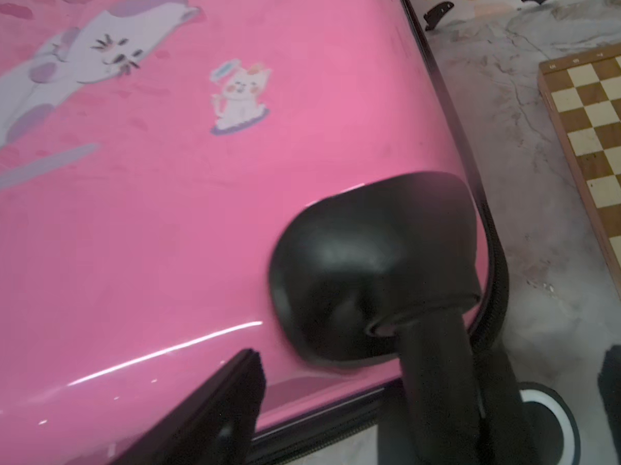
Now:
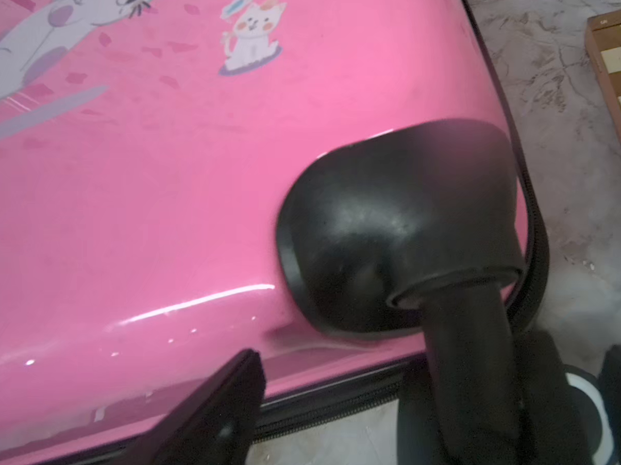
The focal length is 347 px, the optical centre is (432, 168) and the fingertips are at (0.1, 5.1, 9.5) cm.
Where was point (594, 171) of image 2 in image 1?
[550, 200]
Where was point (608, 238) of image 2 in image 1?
[565, 261]
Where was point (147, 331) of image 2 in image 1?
[150, 371]
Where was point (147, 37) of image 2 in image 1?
[136, 96]
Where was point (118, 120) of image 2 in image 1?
[110, 177]
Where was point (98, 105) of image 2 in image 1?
[89, 163]
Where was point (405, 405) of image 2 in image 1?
[384, 425]
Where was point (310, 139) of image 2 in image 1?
[297, 192]
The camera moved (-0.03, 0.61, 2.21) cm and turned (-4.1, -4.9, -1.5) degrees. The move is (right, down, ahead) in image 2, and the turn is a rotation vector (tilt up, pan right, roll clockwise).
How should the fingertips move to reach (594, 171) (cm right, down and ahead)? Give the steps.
In image 1: (550, 200)
Lens distortion: small
With the camera's turn undone = (550, 200) rotated by (4.1, 4.9, 1.5) degrees = (583, 179)
Parallax in x = 583 - 594 = -11 px
Pixels from centre = 583 - 432 = 151 px
Depth = (focal length × move right - pixels from centre × move ahead) / parallax = (347 × (-0.03) - 151 × 2.21) / (-11) = (-10.41 - 333.71) / (-11) = -344.12 / (-11) = 31.3 cm
Right of the camera = (x - centre x) × depth / focal length = (594 - 432) × 31.3 / 347 = 14.6 cm
Down from the camera = (y - centre y) × depth / focal length = (171 - 168) × 31.3 / 347 = 0.3 cm
Offset = (right, down, depth) - fingertips = (14.6, 0.3, 31.3) - (0.1, 5.1, 9.5) = (14.5, -4.8, 21.8) cm
Between the fingers? no
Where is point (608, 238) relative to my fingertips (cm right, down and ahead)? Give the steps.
In image 1: (565, 261)
Lens distortion: small
With the camera's turn undone = (565, 261) rotated by (4.1, 4.9, 1.5) degrees = (595, 242)
Parallax in x = 595 - 608 = -13 px
Pixels from centre = 595 - 432 = 163 px
Depth = (focal length × move right - pixels from centre × move ahead) / parallax = (347 × (-0.03) - 163 × 2.21) / (-13) = (-10.41 - 360.23) / (-13) = -370.64 / (-13) = 28.5 cm
Right of the camera ≈ 14.5 cm
Down from the camera ≈ 5.3 cm
Offset = (right, down, depth) - fingertips = (14.5, 5.3, 28.5) - (0.1, 5.1, 9.5) = (14.4, 0.2, 19.0) cm
Between the fingers? no
